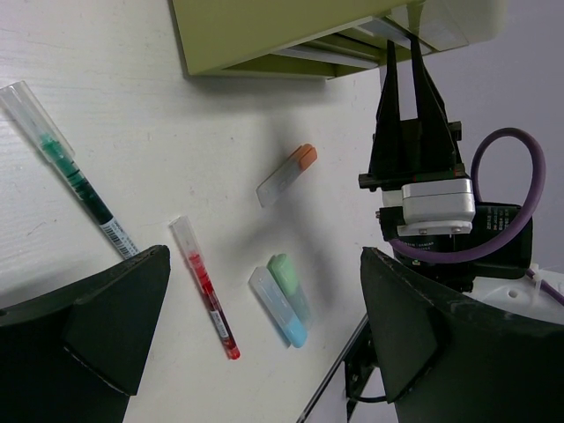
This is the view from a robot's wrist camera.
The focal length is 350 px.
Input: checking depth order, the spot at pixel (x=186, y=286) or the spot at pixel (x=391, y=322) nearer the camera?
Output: The spot at pixel (x=391, y=322).
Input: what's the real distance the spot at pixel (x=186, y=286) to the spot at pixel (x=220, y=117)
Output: Roughly 14.5 cm.
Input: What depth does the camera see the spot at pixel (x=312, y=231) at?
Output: Roughly 44.9 cm.
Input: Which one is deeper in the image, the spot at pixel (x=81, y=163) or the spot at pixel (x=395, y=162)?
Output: The spot at pixel (x=395, y=162).
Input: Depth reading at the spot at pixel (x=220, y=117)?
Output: Roughly 30.0 cm.
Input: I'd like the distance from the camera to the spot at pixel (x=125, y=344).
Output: Roughly 10.8 cm.
